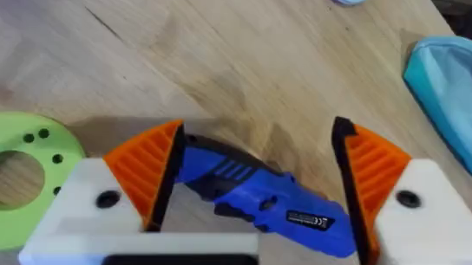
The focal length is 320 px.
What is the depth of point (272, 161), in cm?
30.5
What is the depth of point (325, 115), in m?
0.336
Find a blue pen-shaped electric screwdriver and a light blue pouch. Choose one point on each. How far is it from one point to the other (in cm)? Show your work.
Blue pen-shaped electric screwdriver: at (257, 194), depth ≈ 25.4 cm
Light blue pouch: at (467, 86), depth ≈ 35.5 cm
Offset across the image ≈ 25.6 cm
Depth offset = 35.5 - 25.4 = 10.1 cm
Total distance = √(offset across the image² + depth offset²) = √(25.6² + 10.1²) = 27.5 cm
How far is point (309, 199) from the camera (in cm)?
27.1
